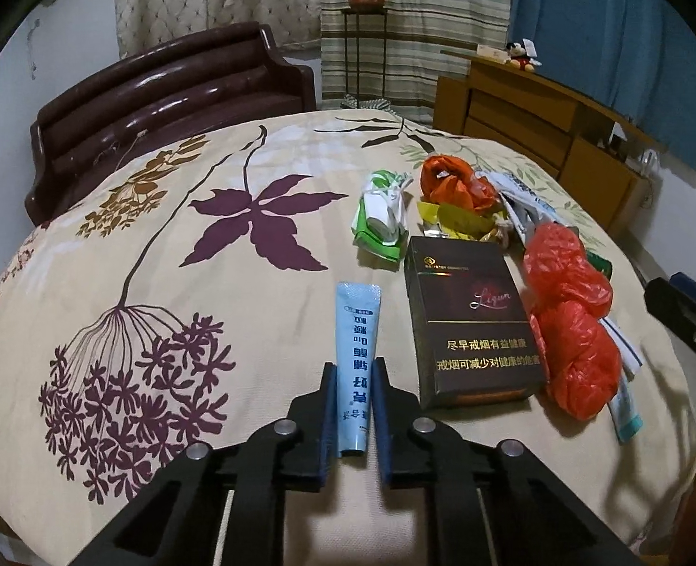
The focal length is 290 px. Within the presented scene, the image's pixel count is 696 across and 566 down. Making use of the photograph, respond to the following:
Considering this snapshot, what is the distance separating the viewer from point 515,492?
0.149ft

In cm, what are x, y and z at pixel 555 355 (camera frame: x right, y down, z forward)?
(9.3, 3.1, 10.2)

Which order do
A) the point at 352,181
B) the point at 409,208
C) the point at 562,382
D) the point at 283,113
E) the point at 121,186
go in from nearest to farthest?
the point at 562,382
the point at 409,208
the point at 352,181
the point at 121,186
the point at 283,113

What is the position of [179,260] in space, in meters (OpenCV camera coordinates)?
(-0.117, -0.017, 0.176)

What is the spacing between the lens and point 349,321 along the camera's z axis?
0.131m

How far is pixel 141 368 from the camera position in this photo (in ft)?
0.397

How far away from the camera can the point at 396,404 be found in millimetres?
88

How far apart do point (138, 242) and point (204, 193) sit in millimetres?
76

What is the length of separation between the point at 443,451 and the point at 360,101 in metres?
2.165

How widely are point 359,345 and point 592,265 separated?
16.8 cm

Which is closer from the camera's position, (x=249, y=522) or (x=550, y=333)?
(x=249, y=522)

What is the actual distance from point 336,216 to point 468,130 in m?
1.675

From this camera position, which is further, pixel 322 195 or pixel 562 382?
pixel 322 195

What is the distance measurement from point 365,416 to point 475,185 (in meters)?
0.161

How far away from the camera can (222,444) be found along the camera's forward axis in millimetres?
101

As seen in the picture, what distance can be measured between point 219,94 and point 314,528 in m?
2.165

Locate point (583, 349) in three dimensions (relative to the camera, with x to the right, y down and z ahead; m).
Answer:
(0.100, 0.027, 0.090)

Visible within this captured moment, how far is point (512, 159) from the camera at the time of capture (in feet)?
0.934

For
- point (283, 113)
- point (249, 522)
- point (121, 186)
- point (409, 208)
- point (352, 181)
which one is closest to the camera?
point (249, 522)

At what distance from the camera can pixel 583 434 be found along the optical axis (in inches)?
3.65

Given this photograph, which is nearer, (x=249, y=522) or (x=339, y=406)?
(x=249, y=522)

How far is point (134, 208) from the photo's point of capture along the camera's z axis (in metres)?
0.234

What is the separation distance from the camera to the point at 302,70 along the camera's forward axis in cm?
141.2
